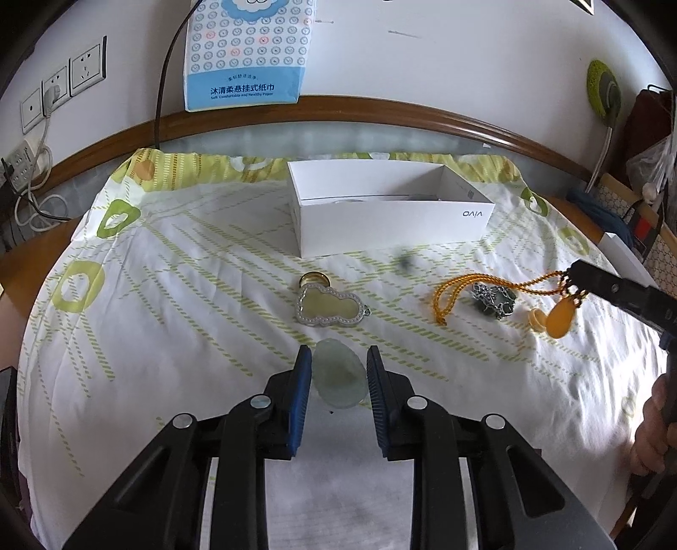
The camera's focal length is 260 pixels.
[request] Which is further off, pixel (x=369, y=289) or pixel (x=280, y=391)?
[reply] Pixel (x=369, y=289)
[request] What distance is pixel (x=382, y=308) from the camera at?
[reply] ~6.7 inches
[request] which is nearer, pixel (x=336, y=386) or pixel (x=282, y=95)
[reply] Pixel (x=336, y=386)
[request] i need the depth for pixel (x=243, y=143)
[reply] ~13.0 inches
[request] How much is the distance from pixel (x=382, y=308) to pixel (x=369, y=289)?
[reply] ~0.7 inches
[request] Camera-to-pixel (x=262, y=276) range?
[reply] ~7.2 inches
